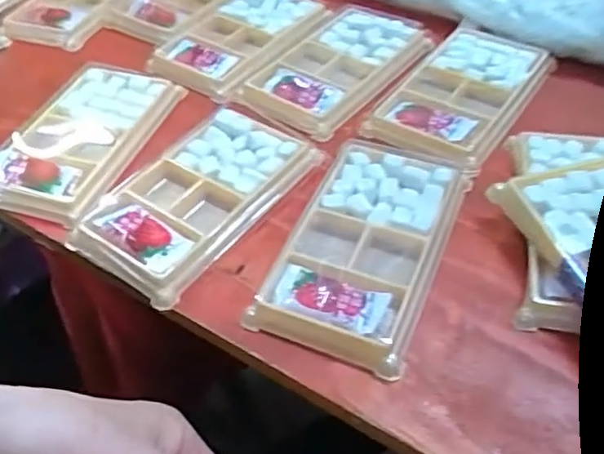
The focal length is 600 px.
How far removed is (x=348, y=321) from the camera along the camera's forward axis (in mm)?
280

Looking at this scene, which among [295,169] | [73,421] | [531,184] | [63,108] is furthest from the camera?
[63,108]

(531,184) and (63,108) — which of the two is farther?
(63,108)

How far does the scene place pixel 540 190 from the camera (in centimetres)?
30.8

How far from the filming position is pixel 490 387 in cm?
26.9

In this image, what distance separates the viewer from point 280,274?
1.008ft

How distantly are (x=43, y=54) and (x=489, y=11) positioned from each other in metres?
0.349

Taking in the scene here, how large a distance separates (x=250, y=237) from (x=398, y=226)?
0.083 m

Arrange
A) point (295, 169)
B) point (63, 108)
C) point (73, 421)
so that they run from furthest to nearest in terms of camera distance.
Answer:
point (63, 108)
point (295, 169)
point (73, 421)

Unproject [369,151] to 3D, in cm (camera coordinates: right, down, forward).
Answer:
(4.1, -4.6, 36.2)

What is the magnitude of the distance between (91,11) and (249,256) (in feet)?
0.980

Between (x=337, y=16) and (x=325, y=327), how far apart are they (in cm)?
28.1

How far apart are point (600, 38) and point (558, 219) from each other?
0.179 meters

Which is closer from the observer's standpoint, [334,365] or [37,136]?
[334,365]

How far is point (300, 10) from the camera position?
476 mm

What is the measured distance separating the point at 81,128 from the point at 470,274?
0.868 feet

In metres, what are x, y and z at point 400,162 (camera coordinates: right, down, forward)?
(0.058, -0.038, 0.352)

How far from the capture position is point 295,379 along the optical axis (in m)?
0.276

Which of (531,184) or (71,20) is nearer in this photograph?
(531,184)

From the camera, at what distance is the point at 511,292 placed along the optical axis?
0.299 meters

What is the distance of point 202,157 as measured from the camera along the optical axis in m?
0.365

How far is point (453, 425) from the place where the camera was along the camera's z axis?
0.257 meters

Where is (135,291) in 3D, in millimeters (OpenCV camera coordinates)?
(-89, 34, 317)
